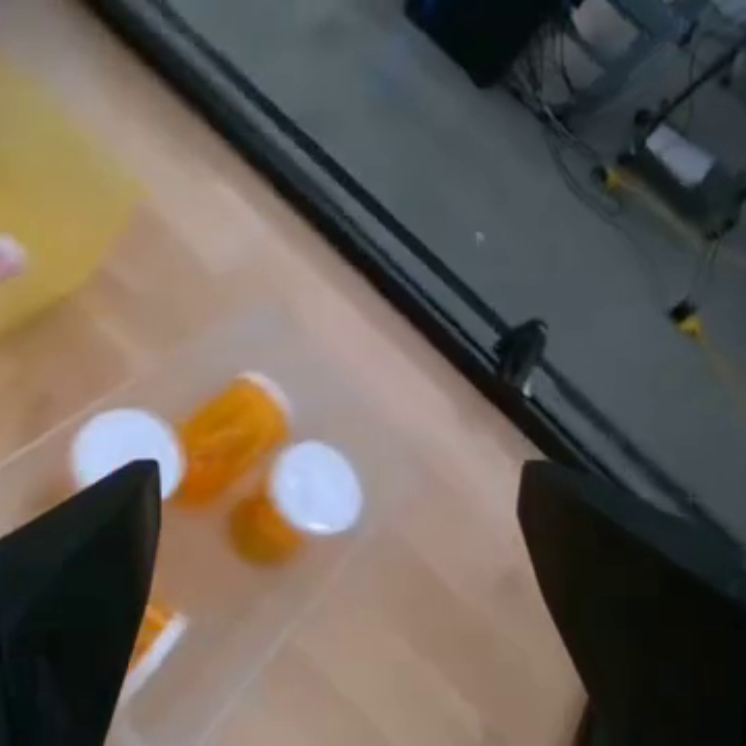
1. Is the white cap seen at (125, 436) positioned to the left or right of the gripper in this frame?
left
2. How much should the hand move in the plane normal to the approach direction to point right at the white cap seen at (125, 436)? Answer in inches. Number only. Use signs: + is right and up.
-3.2, -2.7
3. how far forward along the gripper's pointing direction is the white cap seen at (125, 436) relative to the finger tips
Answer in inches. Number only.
6.2
